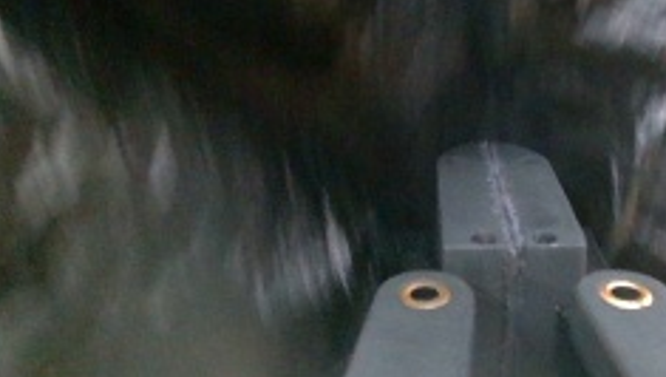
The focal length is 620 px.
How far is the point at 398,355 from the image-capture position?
0.209 feet

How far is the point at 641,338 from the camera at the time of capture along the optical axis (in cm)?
6.2

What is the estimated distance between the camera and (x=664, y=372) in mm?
57

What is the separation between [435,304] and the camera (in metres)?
0.071

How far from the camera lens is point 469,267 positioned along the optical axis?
0.270ft

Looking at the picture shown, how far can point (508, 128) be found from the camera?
5.62 inches
